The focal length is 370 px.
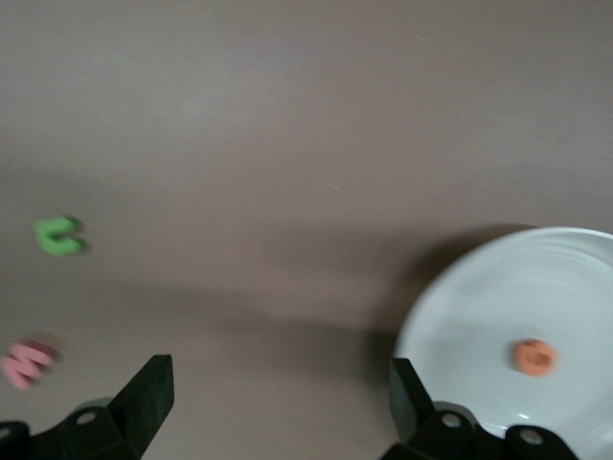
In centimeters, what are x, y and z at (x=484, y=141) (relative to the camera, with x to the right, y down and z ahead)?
(11.4, -5.9, 24.0)

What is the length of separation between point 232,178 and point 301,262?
0.239 feet

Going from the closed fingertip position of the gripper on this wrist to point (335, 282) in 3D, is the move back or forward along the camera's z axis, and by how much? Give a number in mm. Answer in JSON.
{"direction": "forward", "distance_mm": 93}

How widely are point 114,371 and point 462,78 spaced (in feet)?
1.034

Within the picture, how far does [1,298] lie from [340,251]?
0.797 feet

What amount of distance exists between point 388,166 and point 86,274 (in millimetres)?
221

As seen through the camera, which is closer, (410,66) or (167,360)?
(167,360)

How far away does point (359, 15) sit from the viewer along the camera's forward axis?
8.99 inches

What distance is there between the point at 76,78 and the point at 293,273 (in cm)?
19.0

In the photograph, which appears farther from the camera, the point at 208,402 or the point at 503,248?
the point at 208,402

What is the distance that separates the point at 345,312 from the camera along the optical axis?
0.856 feet

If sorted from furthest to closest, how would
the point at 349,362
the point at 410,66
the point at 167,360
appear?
the point at 349,362
the point at 410,66
the point at 167,360

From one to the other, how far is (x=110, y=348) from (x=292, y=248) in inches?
6.00

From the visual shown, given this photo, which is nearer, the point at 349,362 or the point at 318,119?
the point at 318,119

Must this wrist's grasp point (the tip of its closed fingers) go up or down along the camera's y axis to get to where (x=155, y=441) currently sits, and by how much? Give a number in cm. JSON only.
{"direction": "down", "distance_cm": 10.0}

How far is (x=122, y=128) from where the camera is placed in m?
0.241

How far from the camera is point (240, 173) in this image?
245 mm

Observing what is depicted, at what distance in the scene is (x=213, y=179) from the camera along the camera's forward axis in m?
0.246

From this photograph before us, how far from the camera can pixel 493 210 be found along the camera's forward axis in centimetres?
24.7

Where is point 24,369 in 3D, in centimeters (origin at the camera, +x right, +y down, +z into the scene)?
(-20.4, 9.9, 26.3)

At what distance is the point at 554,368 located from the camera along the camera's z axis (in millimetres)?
262

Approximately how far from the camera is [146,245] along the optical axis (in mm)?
254

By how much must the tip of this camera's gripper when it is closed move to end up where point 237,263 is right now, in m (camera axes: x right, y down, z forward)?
(-0.039, -0.038, 0.092)

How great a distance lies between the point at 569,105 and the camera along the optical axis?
0.236m

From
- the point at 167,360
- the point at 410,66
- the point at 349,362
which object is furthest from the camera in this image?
the point at 349,362

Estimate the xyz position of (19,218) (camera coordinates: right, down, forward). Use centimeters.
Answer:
(-19.8, -0.9, 25.2)

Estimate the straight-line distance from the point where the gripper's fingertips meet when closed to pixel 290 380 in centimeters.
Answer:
11.8
